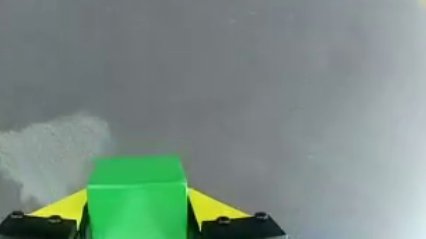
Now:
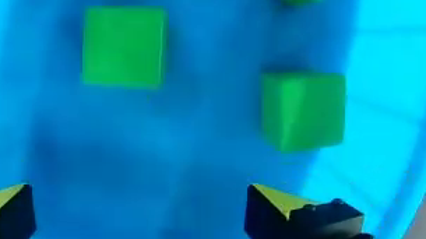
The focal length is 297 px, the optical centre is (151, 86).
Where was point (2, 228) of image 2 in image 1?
on the gripper
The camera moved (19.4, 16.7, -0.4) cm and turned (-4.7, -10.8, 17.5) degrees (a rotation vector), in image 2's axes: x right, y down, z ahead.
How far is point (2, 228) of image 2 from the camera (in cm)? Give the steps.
Match in image 1: it moves with the camera, so can't triangulate
Depth ≈ 7.6 cm
